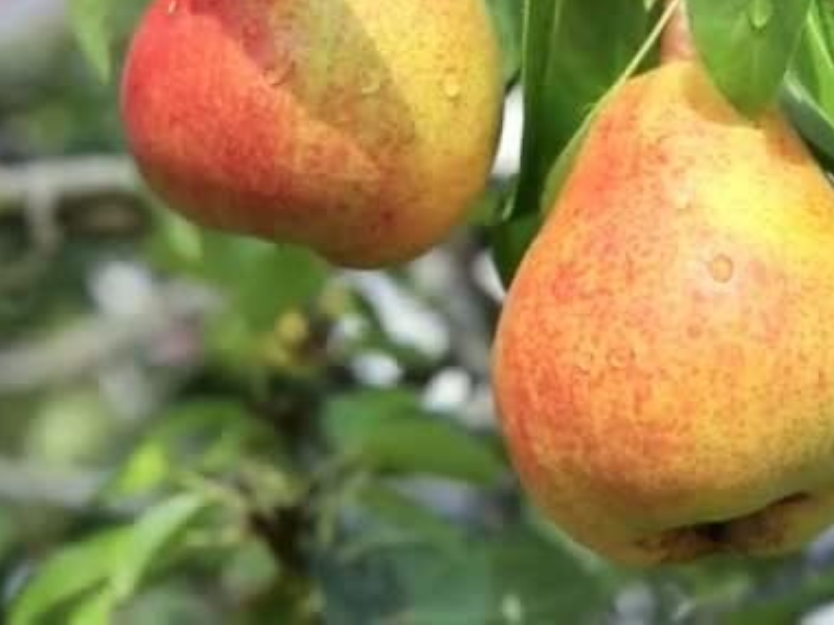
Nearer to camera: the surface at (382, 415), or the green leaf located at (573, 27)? green leaf located at (573, 27)
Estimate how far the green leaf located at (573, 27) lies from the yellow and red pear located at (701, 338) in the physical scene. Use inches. 3.7
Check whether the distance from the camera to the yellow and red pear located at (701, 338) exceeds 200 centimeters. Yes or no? No
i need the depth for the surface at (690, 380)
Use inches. 26.9
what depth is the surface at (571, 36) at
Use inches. 29.8
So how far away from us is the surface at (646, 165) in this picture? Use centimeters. 71.3
